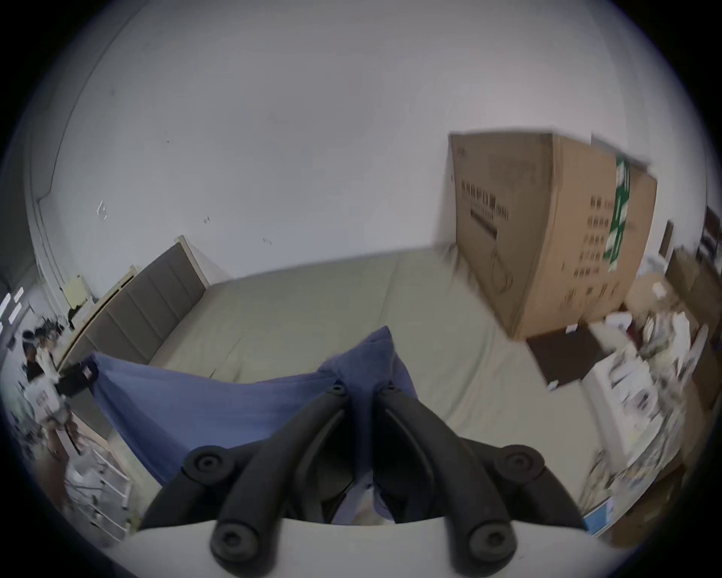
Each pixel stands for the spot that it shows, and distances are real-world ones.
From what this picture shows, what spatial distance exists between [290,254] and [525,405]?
44.11 inches

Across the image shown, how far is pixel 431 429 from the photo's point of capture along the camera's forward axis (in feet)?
0.203

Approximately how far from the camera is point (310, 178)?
83.5cm

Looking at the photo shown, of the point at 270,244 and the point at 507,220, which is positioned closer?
the point at 507,220

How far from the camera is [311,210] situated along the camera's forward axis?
0.921 metres

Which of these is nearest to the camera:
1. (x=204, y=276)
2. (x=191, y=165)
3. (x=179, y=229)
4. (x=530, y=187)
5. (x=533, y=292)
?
(x=530, y=187)

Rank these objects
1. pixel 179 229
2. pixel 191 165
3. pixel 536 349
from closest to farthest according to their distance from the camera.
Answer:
pixel 536 349, pixel 191 165, pixel 179 229

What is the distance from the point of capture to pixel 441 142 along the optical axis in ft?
2.310

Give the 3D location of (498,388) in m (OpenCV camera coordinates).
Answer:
(0.316, 0.228, 0.391)

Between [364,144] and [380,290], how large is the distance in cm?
59.4

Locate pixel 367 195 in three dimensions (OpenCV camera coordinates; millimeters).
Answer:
(30, -409, 869)

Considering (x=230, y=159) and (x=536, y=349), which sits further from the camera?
(x=230, y=159)

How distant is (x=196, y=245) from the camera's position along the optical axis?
1046 mm

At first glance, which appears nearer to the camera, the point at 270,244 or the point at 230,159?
the point at 230,159

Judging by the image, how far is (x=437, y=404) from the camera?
0.405m

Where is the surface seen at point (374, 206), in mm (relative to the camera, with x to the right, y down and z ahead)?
(62, -365, 898)

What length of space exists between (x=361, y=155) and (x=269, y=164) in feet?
1.356

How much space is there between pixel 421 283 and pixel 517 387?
481mm

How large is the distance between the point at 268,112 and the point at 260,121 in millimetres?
57

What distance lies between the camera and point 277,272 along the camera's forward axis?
1.098 meters

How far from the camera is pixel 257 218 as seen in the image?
0.947m

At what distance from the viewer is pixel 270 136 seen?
71.6 centimetres

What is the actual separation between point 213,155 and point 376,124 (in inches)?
30.79
